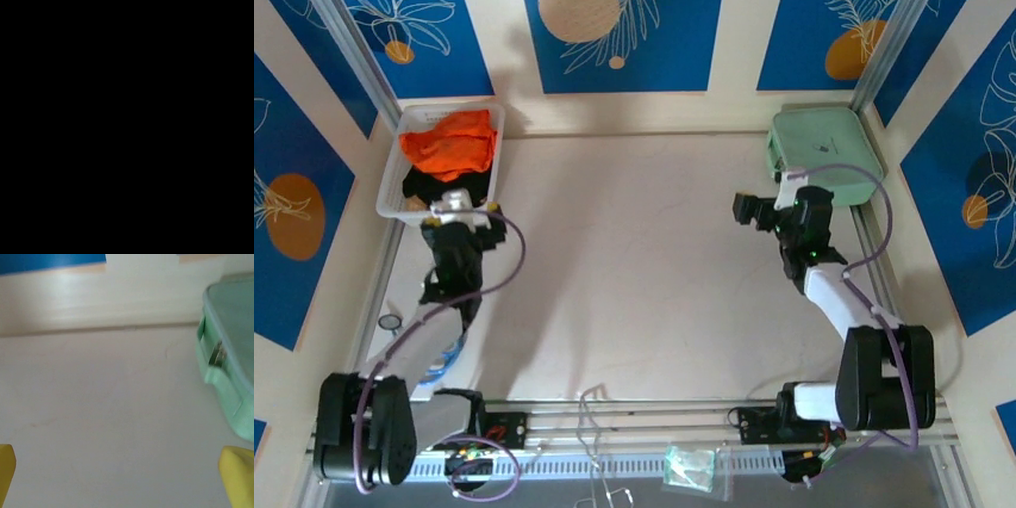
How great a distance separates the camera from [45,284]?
41.0cm

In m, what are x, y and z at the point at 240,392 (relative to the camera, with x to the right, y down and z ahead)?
(0.125, 0.013, 0.235)

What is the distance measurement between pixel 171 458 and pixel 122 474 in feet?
0.209

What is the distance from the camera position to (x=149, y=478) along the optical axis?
250 mm

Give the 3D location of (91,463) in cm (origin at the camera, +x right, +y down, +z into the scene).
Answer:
(-4.7, 10.8, 26.8)

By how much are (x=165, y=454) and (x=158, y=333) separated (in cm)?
24.9

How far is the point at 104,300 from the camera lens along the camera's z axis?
429 millimetres

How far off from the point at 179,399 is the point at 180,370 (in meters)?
0.059

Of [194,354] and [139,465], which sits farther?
[194,354]

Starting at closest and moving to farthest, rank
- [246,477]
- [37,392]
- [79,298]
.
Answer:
[246,477] → [37,392] → [79,298]

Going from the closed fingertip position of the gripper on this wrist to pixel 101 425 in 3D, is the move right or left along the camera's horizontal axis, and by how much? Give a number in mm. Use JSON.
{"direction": "left", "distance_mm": 33}

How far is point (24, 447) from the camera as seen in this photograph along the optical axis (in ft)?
0.963

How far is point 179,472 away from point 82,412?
163 millimetres

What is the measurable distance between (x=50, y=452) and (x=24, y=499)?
0.062m

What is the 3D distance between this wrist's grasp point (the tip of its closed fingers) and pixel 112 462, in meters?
0.188

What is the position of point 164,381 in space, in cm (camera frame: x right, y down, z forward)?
(6.1, 0.0, 34.5)

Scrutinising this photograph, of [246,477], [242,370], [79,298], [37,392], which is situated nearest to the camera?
[246,477]

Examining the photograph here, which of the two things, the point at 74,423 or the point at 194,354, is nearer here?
the point at 74,423

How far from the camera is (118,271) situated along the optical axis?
38.3cm

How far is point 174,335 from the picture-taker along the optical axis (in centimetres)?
41.7

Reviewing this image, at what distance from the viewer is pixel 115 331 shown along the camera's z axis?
45.1 cm

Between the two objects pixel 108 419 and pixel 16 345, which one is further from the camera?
pixel 16 345

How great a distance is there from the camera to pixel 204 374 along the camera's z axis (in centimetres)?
29.7

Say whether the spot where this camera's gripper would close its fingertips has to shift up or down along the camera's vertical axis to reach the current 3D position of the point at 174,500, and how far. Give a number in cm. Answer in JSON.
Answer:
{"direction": "down", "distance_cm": 10.0}

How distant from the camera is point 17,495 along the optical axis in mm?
252

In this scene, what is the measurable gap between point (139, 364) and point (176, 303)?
0.154 m

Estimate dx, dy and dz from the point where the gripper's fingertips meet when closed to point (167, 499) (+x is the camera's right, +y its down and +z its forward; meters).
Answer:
(0.050, 0.099, 0.140)
